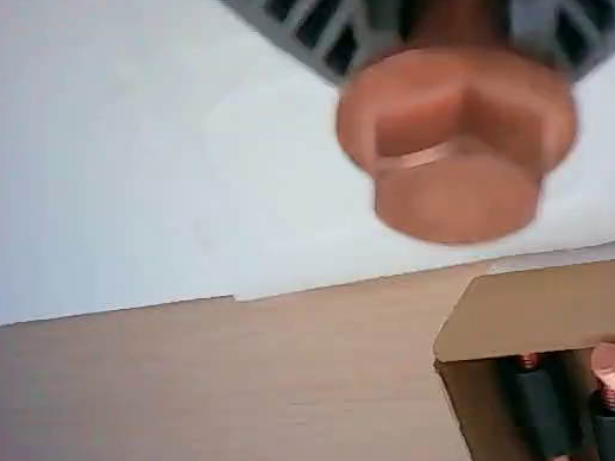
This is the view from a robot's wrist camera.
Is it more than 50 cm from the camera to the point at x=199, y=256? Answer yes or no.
No.
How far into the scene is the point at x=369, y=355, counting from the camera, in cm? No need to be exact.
Approximately 30 cm.
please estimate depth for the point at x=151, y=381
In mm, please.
Approximately 259 mm.
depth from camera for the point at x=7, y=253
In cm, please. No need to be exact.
Approximately 25 cm.
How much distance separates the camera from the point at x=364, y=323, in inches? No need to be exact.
Approximately 12 in.
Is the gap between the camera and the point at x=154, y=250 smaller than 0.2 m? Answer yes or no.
No.
